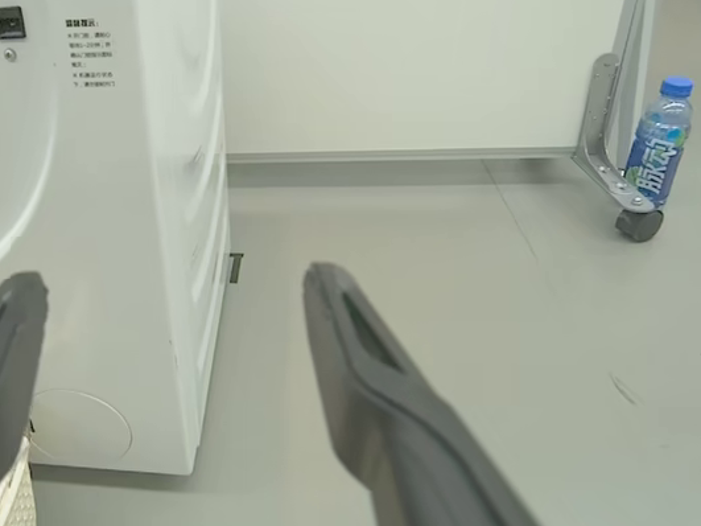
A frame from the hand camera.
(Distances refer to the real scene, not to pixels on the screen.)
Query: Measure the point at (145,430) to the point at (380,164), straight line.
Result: 30.4 inches
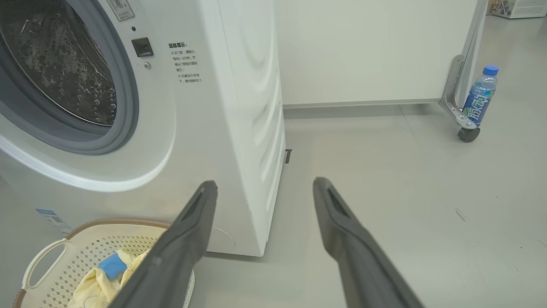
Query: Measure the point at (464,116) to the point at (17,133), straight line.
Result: 46.3 inches
